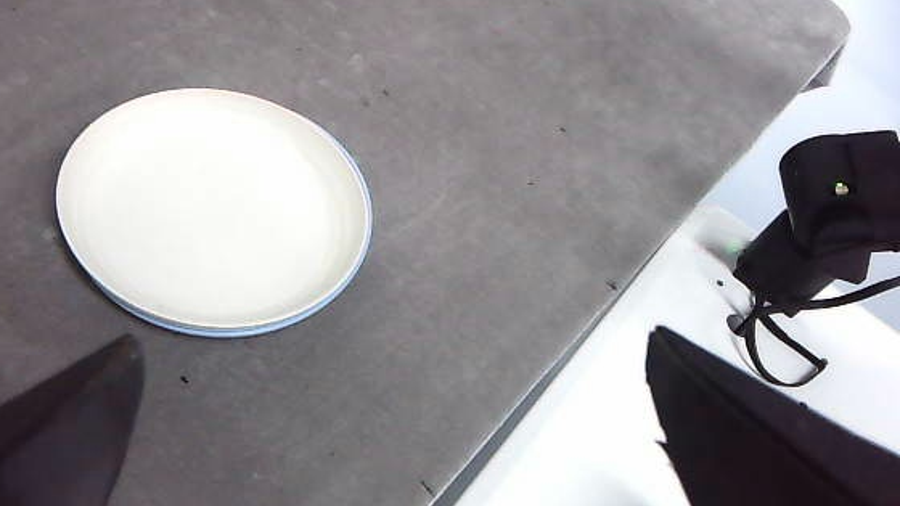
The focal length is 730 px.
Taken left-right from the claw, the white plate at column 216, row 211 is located 12.9 cm to the left.
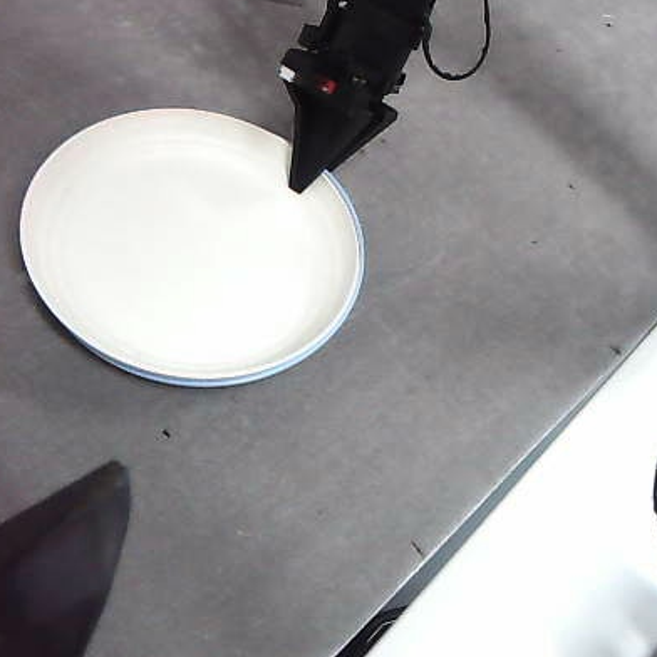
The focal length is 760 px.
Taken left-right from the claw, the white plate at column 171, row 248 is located 14.7 cm to the left.
